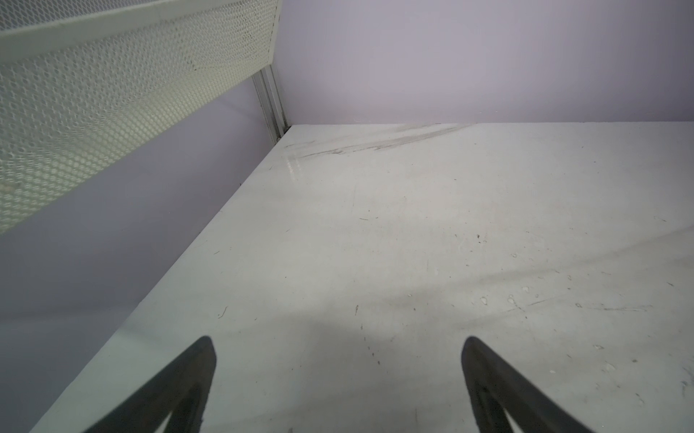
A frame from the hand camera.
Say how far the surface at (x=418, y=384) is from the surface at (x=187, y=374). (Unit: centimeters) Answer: ~13.6 centimeters
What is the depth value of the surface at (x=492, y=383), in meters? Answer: ~0.078 meters
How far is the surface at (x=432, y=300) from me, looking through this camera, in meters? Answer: ~0.191 meters
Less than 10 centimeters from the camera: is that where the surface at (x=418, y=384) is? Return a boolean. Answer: false
